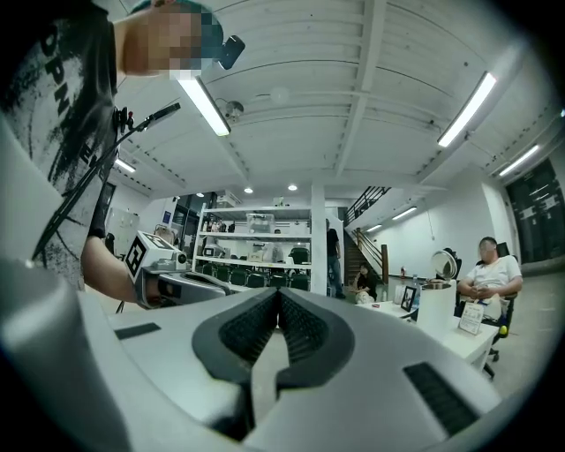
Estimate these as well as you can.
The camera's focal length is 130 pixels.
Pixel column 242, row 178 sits 2.76 meters from the camera.
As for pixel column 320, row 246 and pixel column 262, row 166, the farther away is pixel column 262, row 166.
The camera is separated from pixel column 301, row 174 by 2.69 meters.
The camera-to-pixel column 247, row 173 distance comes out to 2.78 meters.
